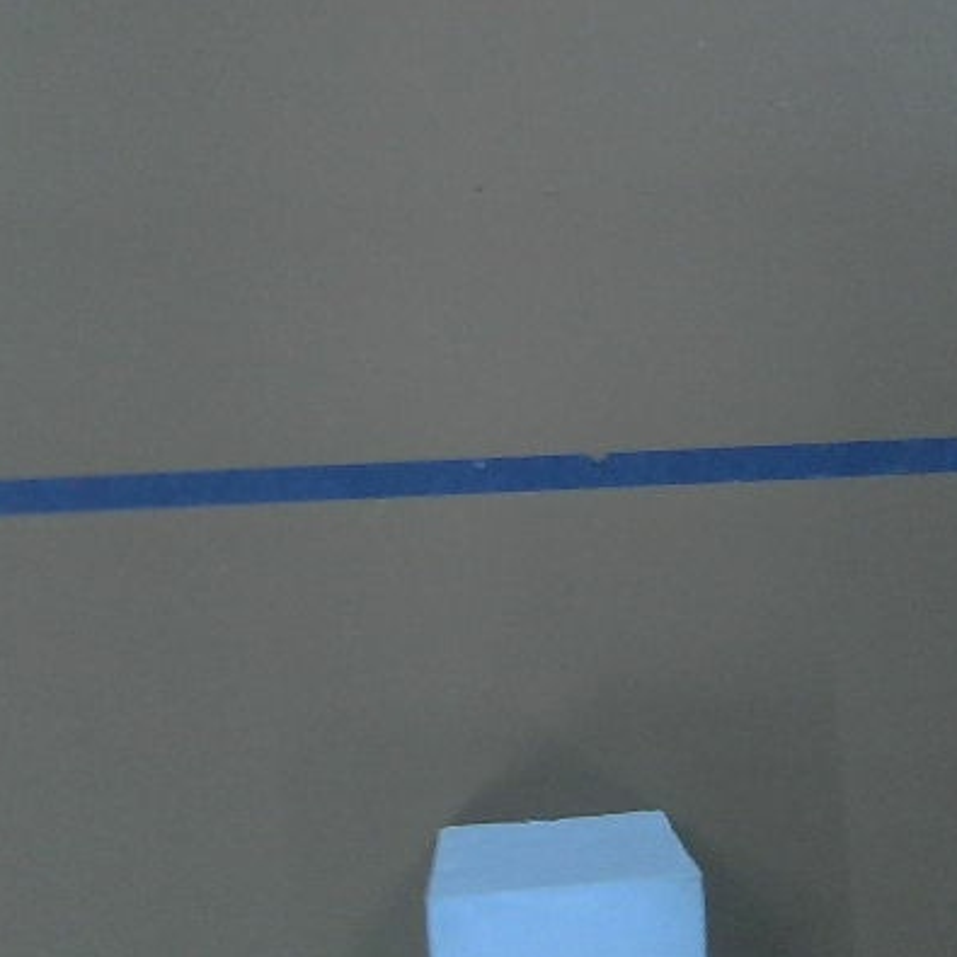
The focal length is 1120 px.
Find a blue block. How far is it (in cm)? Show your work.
Pixel: (577, 907)
Endpoints: (427, 907), (703, 907)
Apparent span = 703 - 427 = 276 px
Real span ≈ 5.9 cm
Distance = focal length · real span / apparent span = 1120 · 5.9 / 276 = 23.9 cm
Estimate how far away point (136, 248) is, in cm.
31.8
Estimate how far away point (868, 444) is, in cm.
31.7
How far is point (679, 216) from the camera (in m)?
0.322
